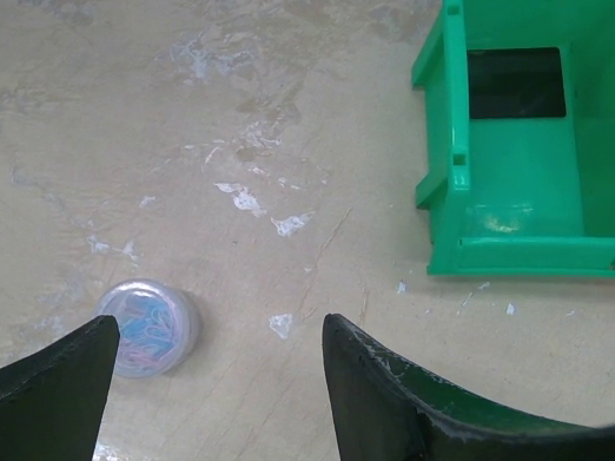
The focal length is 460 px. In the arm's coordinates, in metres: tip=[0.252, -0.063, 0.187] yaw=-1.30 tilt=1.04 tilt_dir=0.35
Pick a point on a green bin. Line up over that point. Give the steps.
Green bin: pixel (514, 67)
Where the gripper would land: (259, 336)
Offset right in the picture ≈ 0.185 m
Offset up in the picture ≈ 0.188 m
Picture right, in the arm's axes = (cos(yaw), sin(yaw)) = (cos(-1.30), sin(-1.30)) = (0.267, -0.964)
Picture up, in the arm's axes = (-sin(yaw), cos(yaw)) = (0.964, 0.267)
Move = offset right * picture right + offset up * picture up = 0.185 * (0.267, -0.964) + 0.188 * (0.964, 0.267) = (0.231, -0.128) m
Target = tip + move = (0.252, -0.063) + (0.231, -0.128) = (0.483, -0.191) m
Distance to move = sqrt(0.231^2 + (-0.128)^2) = 0.264 m
Lined up before the move (within 0.02 m)? 0.264 >= 0.02, so no
